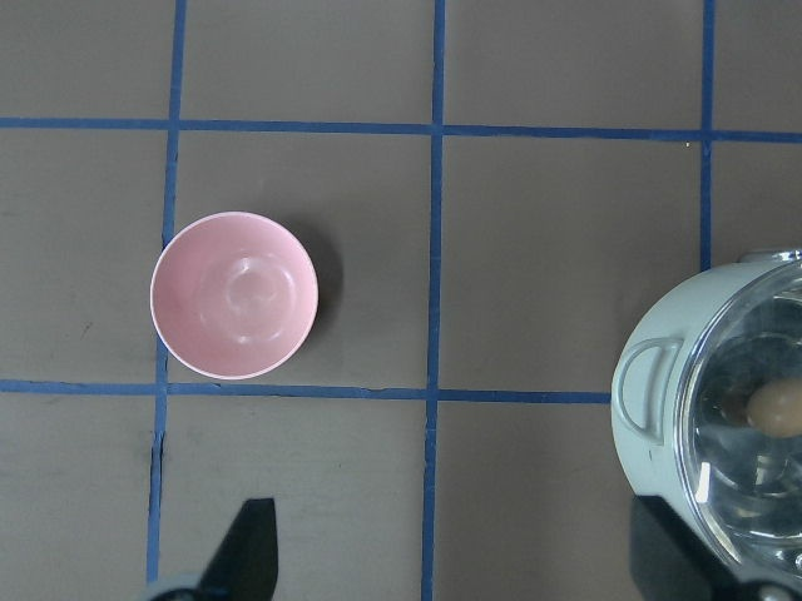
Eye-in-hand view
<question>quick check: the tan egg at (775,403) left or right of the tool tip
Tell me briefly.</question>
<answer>Should be right.</answer>
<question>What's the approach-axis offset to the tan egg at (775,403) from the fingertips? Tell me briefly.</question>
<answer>26.8 centimeters more.</answer>
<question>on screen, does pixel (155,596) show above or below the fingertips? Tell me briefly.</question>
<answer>Pixel (155,596) appears below the fingertips in the frame.</answer>
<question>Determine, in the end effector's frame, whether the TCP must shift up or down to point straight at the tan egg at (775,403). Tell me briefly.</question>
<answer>Move down.</answer>
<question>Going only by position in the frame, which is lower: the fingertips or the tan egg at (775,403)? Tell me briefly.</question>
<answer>The fingertips are lower in the frame.</answer>
